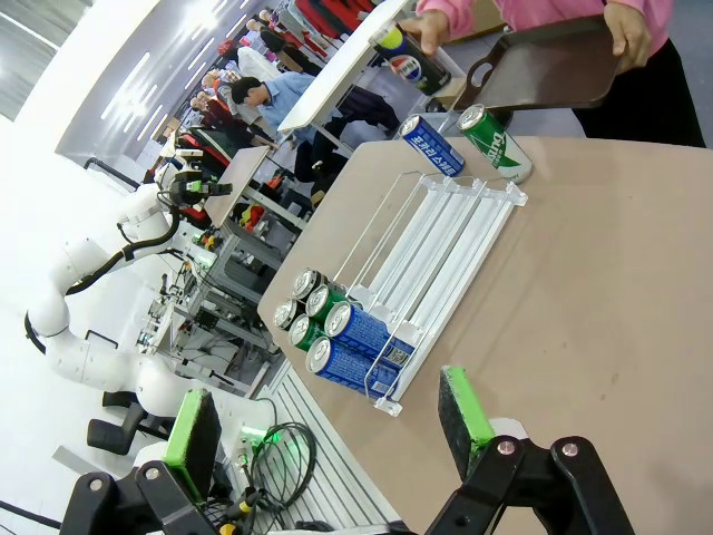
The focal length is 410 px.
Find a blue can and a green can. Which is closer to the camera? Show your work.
Blue can: at (421, 136), depth ≈ 66.8 cm
Green can: at (479, 125), depth ≈ 53.0 cm
Comparison: 53.0 < 66.8
Answer: green can
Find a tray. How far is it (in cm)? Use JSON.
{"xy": [548, 78], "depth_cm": 60.6}
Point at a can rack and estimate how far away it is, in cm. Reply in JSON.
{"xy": [431, 264], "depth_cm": 65.4}
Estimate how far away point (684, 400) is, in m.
0.279
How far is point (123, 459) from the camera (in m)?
2.772
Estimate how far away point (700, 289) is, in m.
0.309
